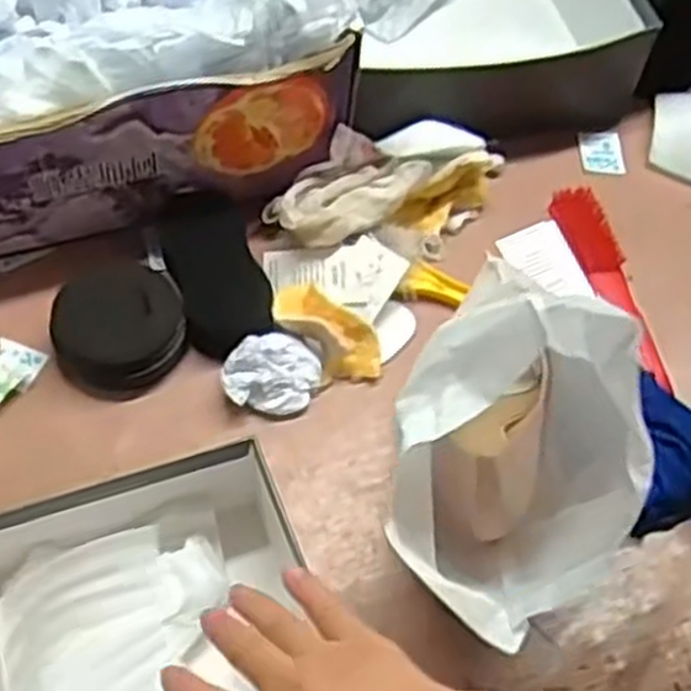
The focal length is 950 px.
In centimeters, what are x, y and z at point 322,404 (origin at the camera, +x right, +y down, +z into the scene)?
(-1.7, 4.1, 66.1)

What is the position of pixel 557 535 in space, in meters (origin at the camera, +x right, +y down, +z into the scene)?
(0.110, 0.099, 0.499)

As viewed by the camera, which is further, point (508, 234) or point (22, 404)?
point (508, 234)

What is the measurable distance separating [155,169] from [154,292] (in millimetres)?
91

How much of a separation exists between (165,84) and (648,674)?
1.562 feet

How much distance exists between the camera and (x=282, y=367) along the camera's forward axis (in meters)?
0.648

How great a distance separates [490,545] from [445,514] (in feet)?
0.100

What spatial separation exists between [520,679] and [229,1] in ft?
1.514

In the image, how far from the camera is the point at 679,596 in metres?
0.605

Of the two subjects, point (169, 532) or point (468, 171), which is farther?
point (468, 171)

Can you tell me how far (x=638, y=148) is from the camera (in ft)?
2.662

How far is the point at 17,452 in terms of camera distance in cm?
61.8

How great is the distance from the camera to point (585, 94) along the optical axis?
0.792 metres

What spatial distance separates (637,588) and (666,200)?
12.90 inches

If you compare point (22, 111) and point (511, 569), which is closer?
point (511, 569)

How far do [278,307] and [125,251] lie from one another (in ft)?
0.466

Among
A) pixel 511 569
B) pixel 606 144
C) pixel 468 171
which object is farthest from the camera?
pixel 606 144

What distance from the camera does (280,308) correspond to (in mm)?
679

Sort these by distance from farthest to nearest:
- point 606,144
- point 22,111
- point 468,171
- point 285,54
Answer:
point 606,144 → point 468,171 → point 285,54 → point 22,111

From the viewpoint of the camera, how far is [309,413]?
655 mm

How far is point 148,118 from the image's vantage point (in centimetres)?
63.0

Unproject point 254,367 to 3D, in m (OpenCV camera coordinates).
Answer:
(-0.062, 0.015, 0.640)

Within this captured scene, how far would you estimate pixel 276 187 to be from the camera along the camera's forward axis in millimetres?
725
